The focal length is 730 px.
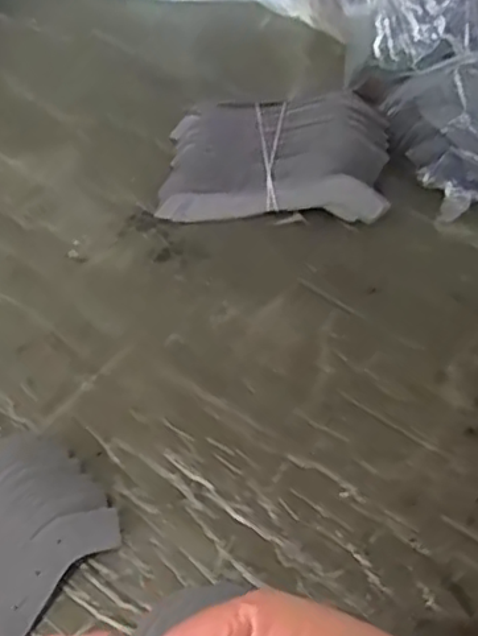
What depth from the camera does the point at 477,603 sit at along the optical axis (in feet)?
1.391

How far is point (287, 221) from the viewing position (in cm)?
61.9

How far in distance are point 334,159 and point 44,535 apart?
1.218 ft

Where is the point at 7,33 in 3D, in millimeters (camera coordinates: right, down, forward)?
(-238, -287, 779)

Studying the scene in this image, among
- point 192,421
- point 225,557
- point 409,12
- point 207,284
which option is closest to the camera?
point 225,557

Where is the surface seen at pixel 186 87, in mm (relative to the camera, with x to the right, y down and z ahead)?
(-51, -215, 727)

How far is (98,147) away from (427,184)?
0.950 ft

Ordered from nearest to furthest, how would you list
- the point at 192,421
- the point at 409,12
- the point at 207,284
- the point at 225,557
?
the point at 225,557 < the point at 192,421 < the point at 207,284 < the point at 409,12

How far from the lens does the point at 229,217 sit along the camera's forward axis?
24.20 inches

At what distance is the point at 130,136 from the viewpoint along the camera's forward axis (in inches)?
26.78

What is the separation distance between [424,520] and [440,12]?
40.6 centimetres

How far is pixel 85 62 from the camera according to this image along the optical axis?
0.763 metres

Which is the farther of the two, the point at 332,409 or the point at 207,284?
the point at 207,284

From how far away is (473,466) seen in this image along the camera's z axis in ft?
1.587

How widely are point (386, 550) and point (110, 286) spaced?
286 mm

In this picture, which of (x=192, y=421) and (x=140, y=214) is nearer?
(x=192, y=421)

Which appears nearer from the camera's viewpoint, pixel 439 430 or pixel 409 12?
pixel 439 430

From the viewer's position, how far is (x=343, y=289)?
22.60 inches

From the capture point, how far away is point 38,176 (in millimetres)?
651

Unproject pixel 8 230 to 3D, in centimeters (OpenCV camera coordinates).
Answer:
(-19.0, -7.1, 60.6)

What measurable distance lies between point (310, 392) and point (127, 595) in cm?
18.8

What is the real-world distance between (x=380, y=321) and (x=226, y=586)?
238 mm

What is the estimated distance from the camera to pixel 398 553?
0.441 metres
